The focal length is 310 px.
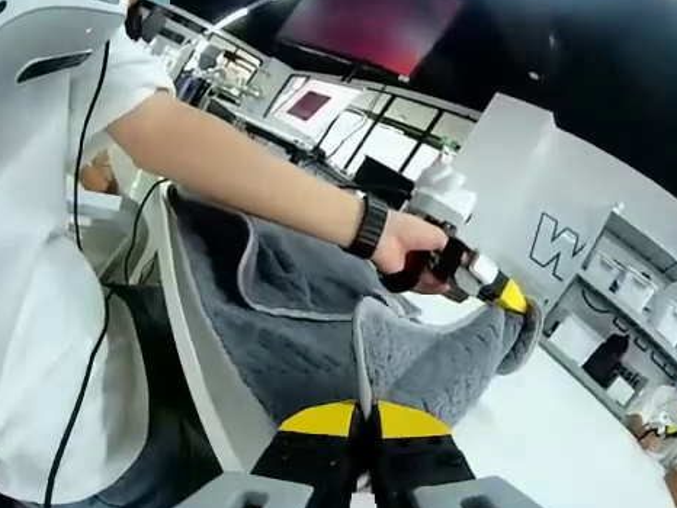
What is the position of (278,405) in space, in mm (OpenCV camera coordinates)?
(-35, 86, 157)

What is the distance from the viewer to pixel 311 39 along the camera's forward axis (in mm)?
840

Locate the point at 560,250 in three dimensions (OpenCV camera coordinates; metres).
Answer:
(2.007, -0.048, 2.260)

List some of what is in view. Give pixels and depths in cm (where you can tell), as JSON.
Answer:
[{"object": "white table", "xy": [560, 459], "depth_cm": 24.3}, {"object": "grey towel", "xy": [297, 336], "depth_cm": 23.4}, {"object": "white shirt", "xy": [6, 263]}]

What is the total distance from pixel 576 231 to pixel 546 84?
57.20 inches

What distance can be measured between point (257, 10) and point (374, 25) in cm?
489.9

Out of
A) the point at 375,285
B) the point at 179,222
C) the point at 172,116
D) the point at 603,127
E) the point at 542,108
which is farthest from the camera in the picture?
the point at 542,108

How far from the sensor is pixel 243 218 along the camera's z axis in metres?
0.307

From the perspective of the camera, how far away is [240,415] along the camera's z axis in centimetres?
13.9

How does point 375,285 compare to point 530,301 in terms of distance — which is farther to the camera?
point 375,285

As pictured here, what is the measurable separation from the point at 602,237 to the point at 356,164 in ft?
12.217

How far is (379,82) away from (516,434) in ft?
18.410

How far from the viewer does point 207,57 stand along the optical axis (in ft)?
17.387

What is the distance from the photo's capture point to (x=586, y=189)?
213.6 cm

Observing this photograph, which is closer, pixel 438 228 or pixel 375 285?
pixel 438 228

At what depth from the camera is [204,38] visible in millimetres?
5054

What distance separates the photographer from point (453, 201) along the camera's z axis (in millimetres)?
316

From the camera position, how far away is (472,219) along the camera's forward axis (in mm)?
2720
